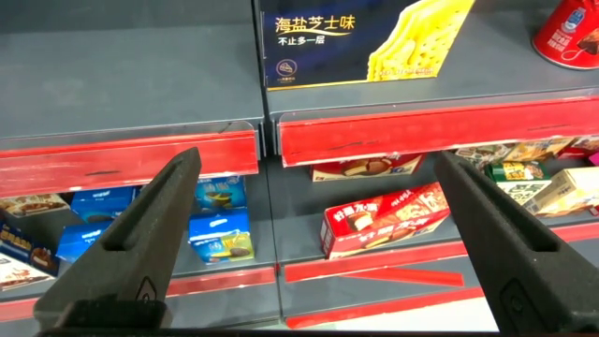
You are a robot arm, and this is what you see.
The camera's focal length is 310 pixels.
Query: please estimate depth for point column 97, row 160
I need it in centimetres. Round it. Digits only.
Result: 22
Query: Camera-to-point column 198, row 206 range? I need it in centimetres. Round it. Digits only.
Result: 55
Query: Can you estimate how far point column 198, row 206 is from point column 141, row 170? I need it in centimetres. Round it. Digits only.
Result: 34
Query: Tell me the distance from the viewpoint to point column 336, row 56. I need it in centimetres. Round it. Digits only.
Result: 23
Query: If I'm looking through this camera, how far away is point column 176, row 73? I need it in centimetres. Round it. Digits only.
Result: 24
